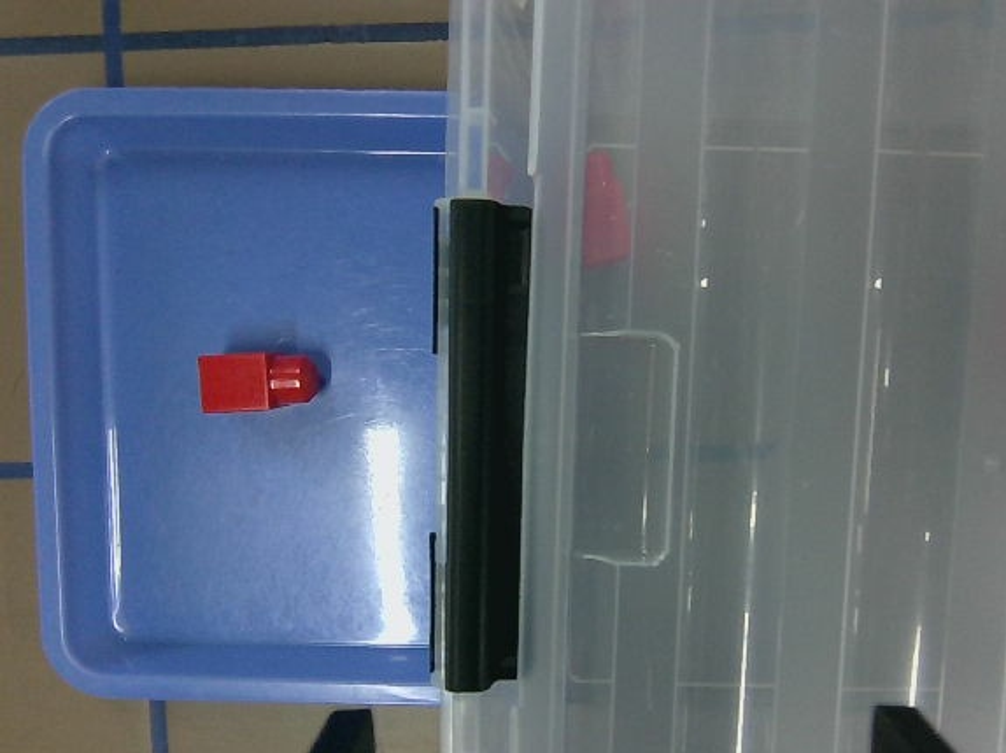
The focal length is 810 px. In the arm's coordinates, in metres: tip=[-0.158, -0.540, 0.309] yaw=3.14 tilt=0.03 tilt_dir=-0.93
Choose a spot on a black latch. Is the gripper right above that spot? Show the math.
Black latch: at (488, 232)
Going straight down, the gripper lands at: (595, 478)
Offset right in the image ≈ -0.041 m
Offset up in the image ≈ 0.115 m
Image right, in the arm's axes = (cos(yaw), sin(yaw)) = (cos(3.14), sin(3.14)) = (-1.000, 0.002)
Image up, in the arm's axes = (-sin(yaw), cos(yaw)) = (-0.002, -1.000)
Move = offset right · image right + offset up · image up = -0.041 · (-1.000, 0.002) + 0.115 · (-0.002, -1.000) = (0.041, -0.115) m
New position = tip + move = (-0.158, -0.540) + (0.041, -0.115) = (-0.117, -0.655) m
Length of the move = √(0.041² + (-0.115)²) = 0.122 m
Lined up (within 0.02 m)? 0.122 ≥ 0.02, so no
